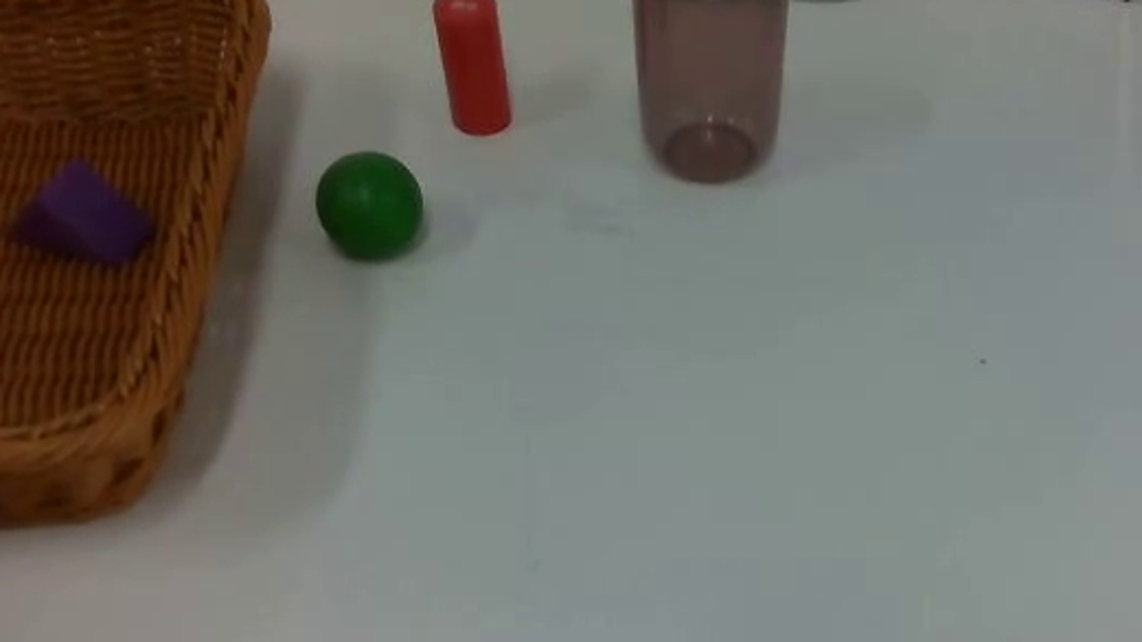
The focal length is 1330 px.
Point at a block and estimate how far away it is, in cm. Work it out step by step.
Pixel: (82, 213)
Edges: (62, 255), (115, 190)
Span in the image = √((115 − 62)² + (255 − 190)²) = 84 px
True span ≈ 3.5 cm
Depth = focal length × true span ÷ span in the image = 1330 × 3.5 ÷ 84 = 55.4 cm
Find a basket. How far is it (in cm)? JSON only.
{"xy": [77, 467], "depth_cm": 45.2}
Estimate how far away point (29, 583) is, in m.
0.472
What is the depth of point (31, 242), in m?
0.572
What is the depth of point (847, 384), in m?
0.538
